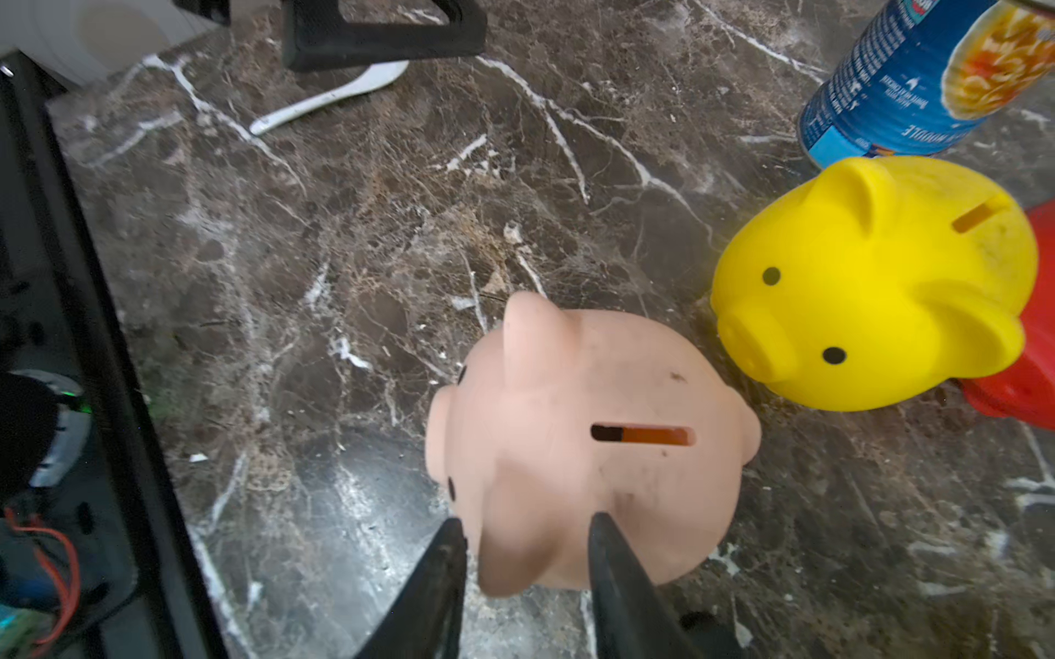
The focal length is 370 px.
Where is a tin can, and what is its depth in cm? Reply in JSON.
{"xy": [939, 62], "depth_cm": 18.8}
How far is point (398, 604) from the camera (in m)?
0.066
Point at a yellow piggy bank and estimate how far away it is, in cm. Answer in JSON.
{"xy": [873, 280], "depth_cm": 13.3}
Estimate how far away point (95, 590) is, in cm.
17.6
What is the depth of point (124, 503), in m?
0.190
